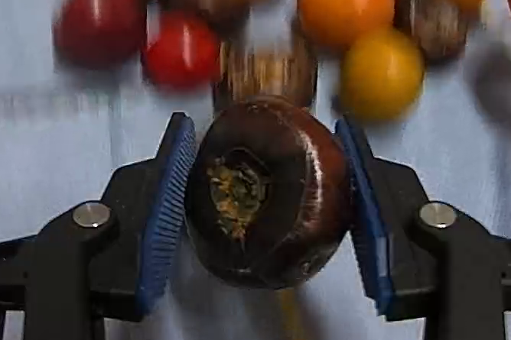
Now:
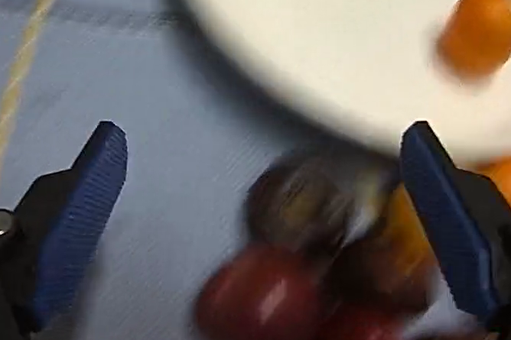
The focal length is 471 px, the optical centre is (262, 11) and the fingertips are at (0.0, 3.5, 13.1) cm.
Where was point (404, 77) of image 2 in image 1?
out of view
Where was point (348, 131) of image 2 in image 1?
out of view
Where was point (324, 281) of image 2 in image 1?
[157, 8]
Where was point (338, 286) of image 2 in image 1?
[166, 7]
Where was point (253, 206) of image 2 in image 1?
out of view
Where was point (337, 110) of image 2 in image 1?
out of view
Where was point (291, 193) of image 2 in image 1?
out of view
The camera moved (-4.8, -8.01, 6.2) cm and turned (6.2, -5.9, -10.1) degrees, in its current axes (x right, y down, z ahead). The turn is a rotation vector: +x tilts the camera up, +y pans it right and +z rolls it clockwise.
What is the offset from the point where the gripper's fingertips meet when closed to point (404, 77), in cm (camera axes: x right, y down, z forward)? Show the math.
Same point in image 1: out of view, so can't triangulate
Depth by eye ≈ 23.5 cm
Right of the camera ≈ 7.3 cm
Down from the camera ≈ 3.4 cm
Offset = (right, down, depth) − fingertips = (7.3, 3.4, 23.5) − (0.0, 3.5, 13.1) = (7.3, -0.1, 10.4) cm
Between the fingers? no
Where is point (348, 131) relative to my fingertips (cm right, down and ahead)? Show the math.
Same point in image 1: out of view, so can't triangulate
Depth by eye ≈ 17.0 cm
Right of the camera ≈ 3.2 cm
Down from the camera ≈ 4.5 cm
Offset = (right, down, depth) − fingertips = (3.2, 4.5, 17.0) − (0.0, 3.5, 13.1) = (3.2, 1.0, 3.9) cm
Between the fingers? no
